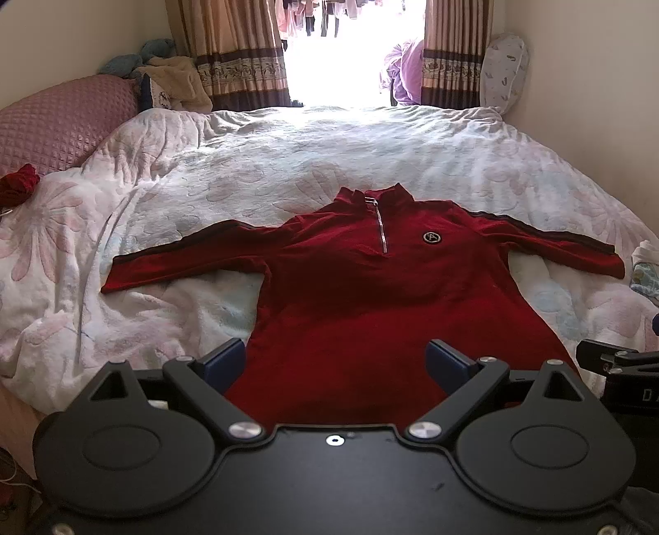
(1) Which sits closer to the camera, the point at x=355, y=67 or the point at x=266, y=215, in this frame?
Solution: Looks like the point at x=266, y=215.
(2) From the camera's point of view, which is nearer: the point at x=402, y=305 or the point at x=316, y=166?
Solution: The point at x=402, y=305 is closer to the camera.
(3) depth of the point at x=471, y=260
Report lengths in centimeters. Round it.
Solution: I'd say 49 cm.
(4) Tell me by how much the point at x=233, y=189 is farther from the camera than the point at x=599, y=299. Report lengths in centimeters. Round it.
Solution: The point at x=233, y=189 is farther by 38 cm.
(5) Distance, the point at x=402, y=305 to the point at x=316, y=166 in centimeters? Round it.
Solution: Somewhere around 55 cm.
(6) Can you measure the point at x=599, y=299 to the point at x=233, y=189 in centimeters? Round it.
Solution: It's about 90 cm.
(7) I'm wondering how far the point at x=471, y=260 is from the point at x=266, y=215. Report lengths in centimeters. Round it.
Solution: It comes to 45 cm.
